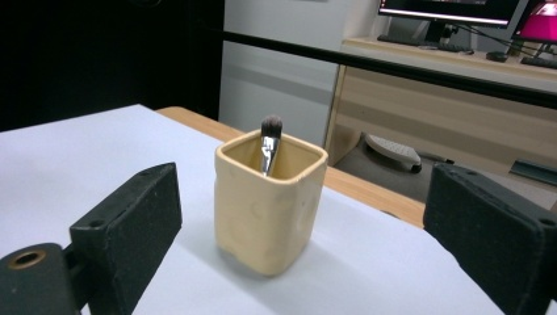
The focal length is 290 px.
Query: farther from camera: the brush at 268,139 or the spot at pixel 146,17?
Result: The spot at pixel 146,17, I'd say.
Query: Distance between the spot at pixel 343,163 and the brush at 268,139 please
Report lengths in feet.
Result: ~5.1ft
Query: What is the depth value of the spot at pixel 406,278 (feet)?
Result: I'd estimate 0.9ft.
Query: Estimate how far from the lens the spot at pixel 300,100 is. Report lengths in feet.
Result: That's 5.1ft.
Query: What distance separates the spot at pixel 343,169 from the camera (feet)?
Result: It's about 5.6ft away.
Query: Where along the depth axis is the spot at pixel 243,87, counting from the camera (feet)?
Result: About 5.7ft.
